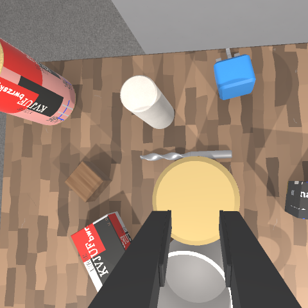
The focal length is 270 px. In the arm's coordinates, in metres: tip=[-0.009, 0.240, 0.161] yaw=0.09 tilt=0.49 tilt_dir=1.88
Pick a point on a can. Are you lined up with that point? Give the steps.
Can: at (196, 197)
Where the gripper would land: (207, 204)
Offset right in the picture ~ -0.009 m
Offset up in the picture ~ 0.005 m
Picture right, in the arm's axes = (cos(yaw), sin(yaw)) = (cos(0.09), sin(0.09)) = (0.996, 0.090)
Picture up, in the arm's axes = (-sin(yaw), cos(yaw)) = (-0.090, 0.996)
Move = offset right * picture right + offset up * picture up = -0.009 * (0.996, 0.090) + 0.005 * (-0.090, 0.996) = (-0.009, 0.004) m
Goal = tip + move = (-0.009, 0.240) + (-0.009, 0.004) = (-0.018, 0.244) m
Length of the move = sqrt((-0.009)**2 + 0.004**2) = 0.010 m
Lined up (within 0.02 m)? 0.010 < 0.02, so yes
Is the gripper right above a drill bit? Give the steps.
Drill bit: at (178, 156)
Where the gripper would land: (207, 204)
Offset right in the picture ~ -0.043 m
Offset up in the picture ~ 0.046 m
Picture right, in the arm's axes = (cos(yaw), sin(yaw)) = (cos(0.09), sin(0.09)) = (0.996, 0.090)
Picture up, in the arm's axes = (-sin(yaw), cos(yaw)) = (-0.090, 0.996)
Move = offset right * picture right + offset up * picture up = -0.043 * (0.996, 0.090) + 0.046 * (-0.090, 0.996) = (-0.047, 0.042) m
Goal = tip + move = (-0.009, 0.240) + (-0.047, 0.042) = (-0.056, 0.282) m
Length of the move = sqrt((-0.047)**2 + 0.042**2) = 0.063 m
Lined up (within 0.02 m)? 0.063 >= 0.02, so no
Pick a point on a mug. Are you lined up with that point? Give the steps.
Mug: at (194, 278)
Where the gripper would land: (207, 204)
Offset right in the picture ~ -0.023 m
Offset up in the picture ~ -0.093 m
Picture right, in the arm's axes = (cos(yaw), sin(yaw)) = (cos(0.09), sin(0.09)) = (0.996, 0.090)
Picture up, in the arm's axes = (-sin(yaw), cos(yaw)) = (-0.090, 0.996)
Move = offset right * picture right + offset up * picture up = -0.023 * (0.996, 0.090) + (-0.093) * (-0.090, 0.996) = (-0.015, -0.095) m
Goal = tip + move = (-0.009, 0.240) + (-0.015, -0.095) = (-0.024, 0.145) m
Length of the move = sqrt((-0.015)**2 + (-0.095)**2) = 0.096 m
Lined up (within 0.02 m)? 0.096 >= 0.02, so no
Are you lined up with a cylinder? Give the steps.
Cylinder: at (147, 101)
Where the gripper would land: (207, 204)
Offset right in the picture ~ -0.058 m
Offset up in the picture ~ 0.090 m
Picture right, in the arm's axes = (cos(yaw), sin(yaw)) = (cos(0.09), sin(0.09)) = (0.996, 0.090)
Picture up, in the arm's axes = (-sin(yaw), cos(yaw)) = (-0.090, 0.996)
Move = offset right * picture right + offset up * picture up = -0.058 * (0.996, 0.090) + 0.090 * (-0.090, 0.996) = (-0.066, 0.084) m
Goal = tip + move = (-0.009, 0.240) + (-0.066, 0.084) = (-0.075, 0.324) m
Length of the move = sqrt((-0.066)**2 + 0.084**2) = 0.107 m
Lined up (within 0.02 m)? 0.107 >= 0.02, so no
